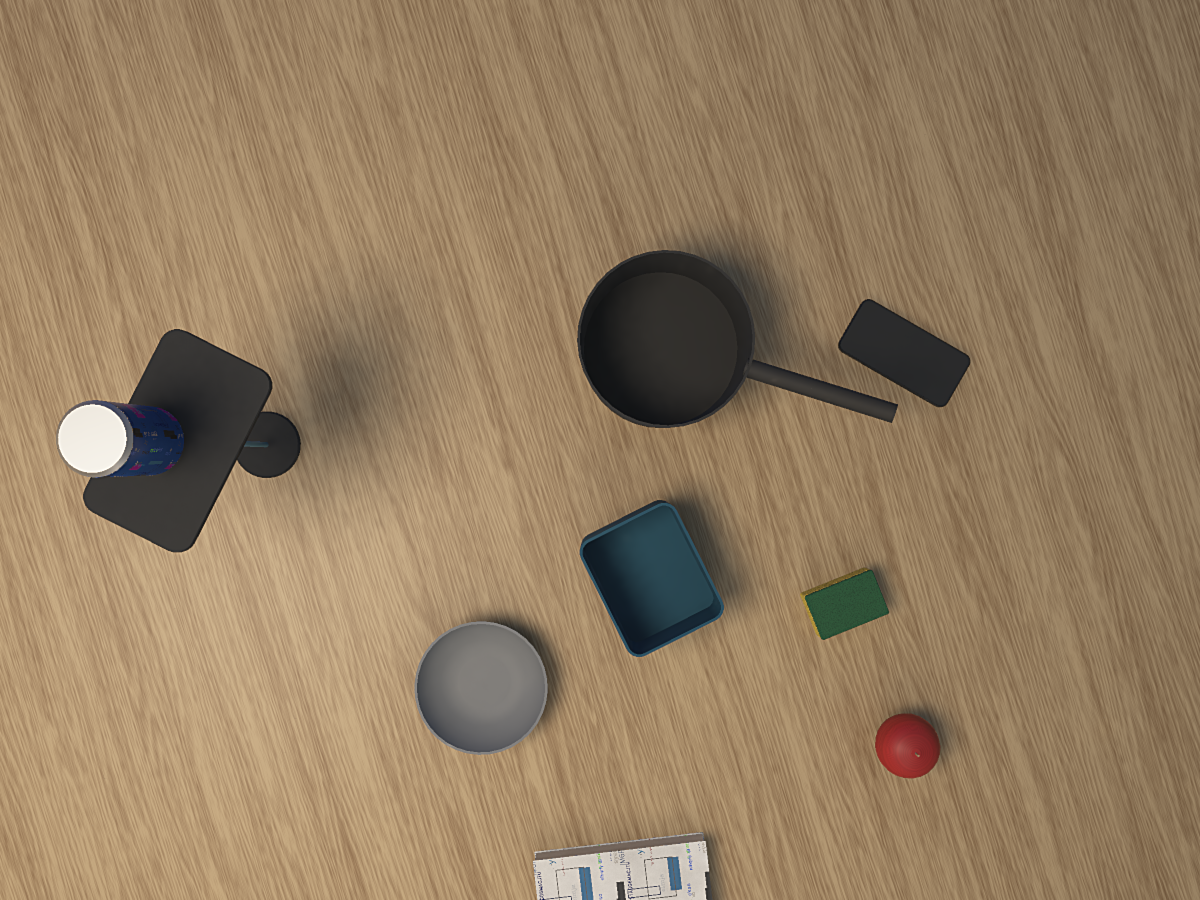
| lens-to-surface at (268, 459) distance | 1.3 meters |
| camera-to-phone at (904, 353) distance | 1.3 meters |
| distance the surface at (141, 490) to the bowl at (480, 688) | 0.5 meters |
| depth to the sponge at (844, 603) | 1.3 meters |
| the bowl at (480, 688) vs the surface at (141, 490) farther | the bowl at (480, 688) |
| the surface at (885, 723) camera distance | 1.3 meters |
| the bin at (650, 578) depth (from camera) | 1.3 meters |
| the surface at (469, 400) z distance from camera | 1.3 meters |
